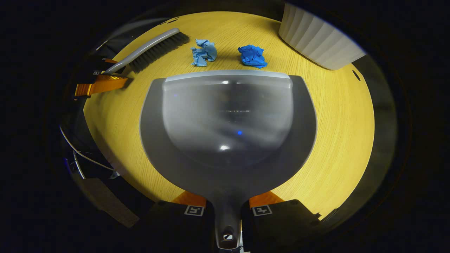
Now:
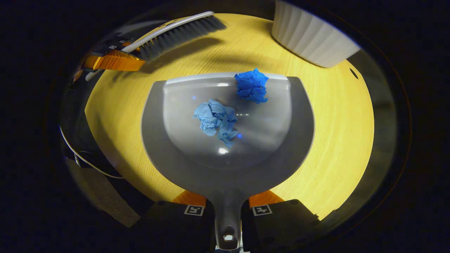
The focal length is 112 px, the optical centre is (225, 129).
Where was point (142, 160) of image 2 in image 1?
[146, 162]
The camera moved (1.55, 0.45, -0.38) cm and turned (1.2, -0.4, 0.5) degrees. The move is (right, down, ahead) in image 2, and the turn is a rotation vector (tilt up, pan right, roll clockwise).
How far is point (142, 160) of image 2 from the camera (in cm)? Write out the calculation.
Same point in image 1: (146, 162)
Lens distortion: too large to triangulate
Estimated depth ≈ 14.4 cm
